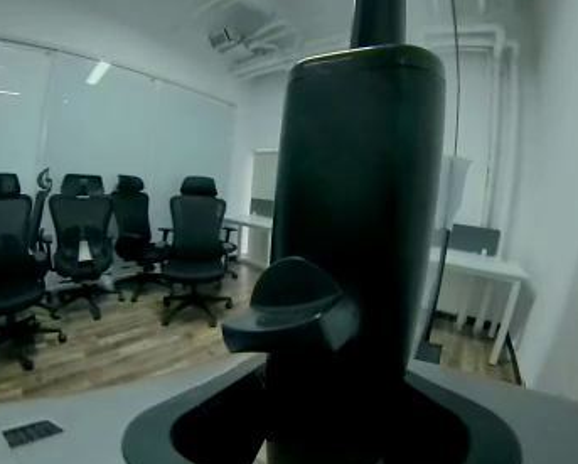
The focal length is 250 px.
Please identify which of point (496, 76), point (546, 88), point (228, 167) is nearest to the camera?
point (546, 88)

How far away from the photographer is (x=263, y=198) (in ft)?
11.988

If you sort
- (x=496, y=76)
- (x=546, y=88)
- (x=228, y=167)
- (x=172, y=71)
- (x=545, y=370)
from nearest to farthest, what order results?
(x=545, y=370) → (x=546, y=88) → (x=496, y=76) → (x=172, y=71) → (x=228, y=167)

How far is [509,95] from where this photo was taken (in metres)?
1.677

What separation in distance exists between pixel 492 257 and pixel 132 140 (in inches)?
148.79

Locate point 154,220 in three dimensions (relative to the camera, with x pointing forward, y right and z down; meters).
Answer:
(2.845, -1.563, -0.130)

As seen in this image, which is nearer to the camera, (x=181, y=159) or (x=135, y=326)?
(x=135, y=326)

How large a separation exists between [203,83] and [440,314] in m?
3.882

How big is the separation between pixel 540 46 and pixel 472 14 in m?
0.724

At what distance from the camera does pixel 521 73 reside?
1.577 m

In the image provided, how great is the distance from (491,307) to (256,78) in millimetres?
4230

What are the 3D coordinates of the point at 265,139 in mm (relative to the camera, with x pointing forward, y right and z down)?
(3528, -357, -1317)

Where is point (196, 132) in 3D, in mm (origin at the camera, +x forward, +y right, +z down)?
(3077, -1196, -1243)

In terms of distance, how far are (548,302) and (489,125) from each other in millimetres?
1681

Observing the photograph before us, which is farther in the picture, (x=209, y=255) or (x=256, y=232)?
(x=256, y=232)

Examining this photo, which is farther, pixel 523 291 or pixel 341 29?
pixel 341 29

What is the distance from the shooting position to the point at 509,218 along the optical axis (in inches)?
70.00

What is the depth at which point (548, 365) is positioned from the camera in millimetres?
840

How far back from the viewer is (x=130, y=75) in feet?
7.603

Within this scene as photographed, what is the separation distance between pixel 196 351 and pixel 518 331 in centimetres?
244.2

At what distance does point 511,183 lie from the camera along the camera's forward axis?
5.660 feet

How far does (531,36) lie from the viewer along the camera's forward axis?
143.1 cm

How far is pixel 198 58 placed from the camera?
9.353 feet
